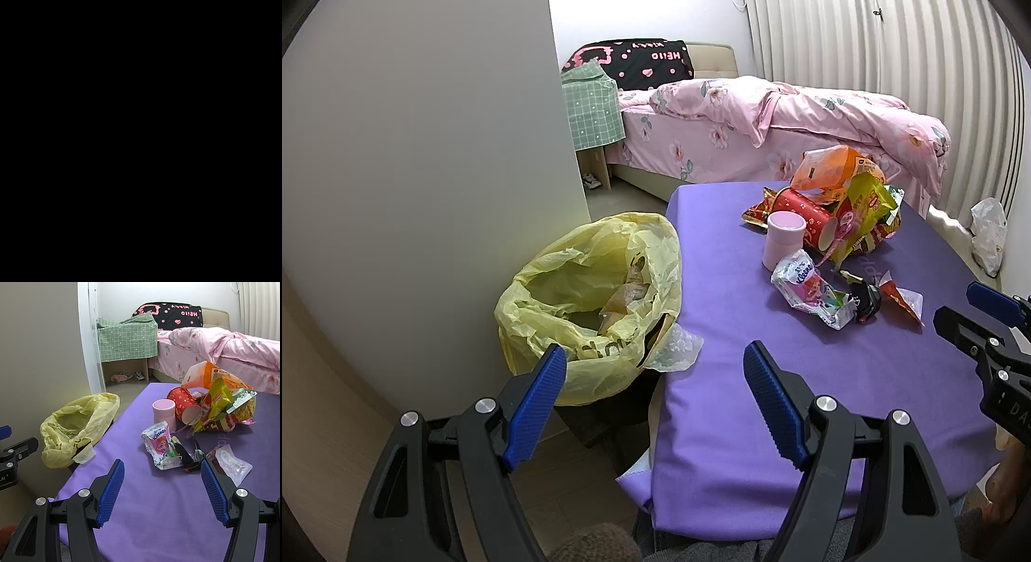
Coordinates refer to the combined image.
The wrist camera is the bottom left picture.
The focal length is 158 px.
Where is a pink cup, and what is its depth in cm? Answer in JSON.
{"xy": [164, 411], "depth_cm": 32.5}
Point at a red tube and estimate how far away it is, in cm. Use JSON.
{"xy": [184, 404], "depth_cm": 33.3}
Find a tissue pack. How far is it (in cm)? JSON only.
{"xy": [160, 445], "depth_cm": 30.0}
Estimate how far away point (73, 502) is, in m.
0.065
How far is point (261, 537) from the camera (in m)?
0.146
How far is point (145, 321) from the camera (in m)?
1.690
